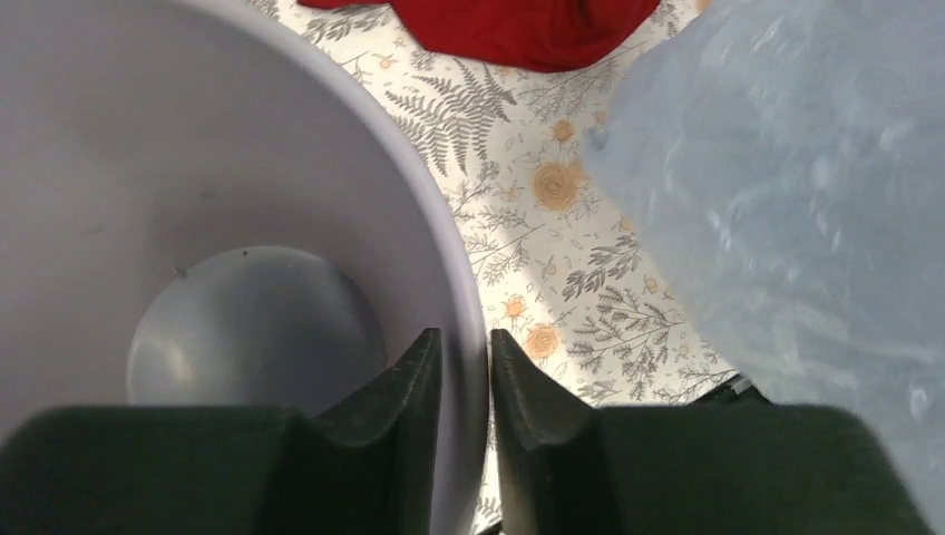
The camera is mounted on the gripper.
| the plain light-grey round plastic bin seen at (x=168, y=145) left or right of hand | left |
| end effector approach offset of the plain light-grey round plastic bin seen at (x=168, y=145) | 8.8 centimeters |
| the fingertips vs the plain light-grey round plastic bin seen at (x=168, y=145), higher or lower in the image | lower |
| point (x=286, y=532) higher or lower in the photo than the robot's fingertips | lower |
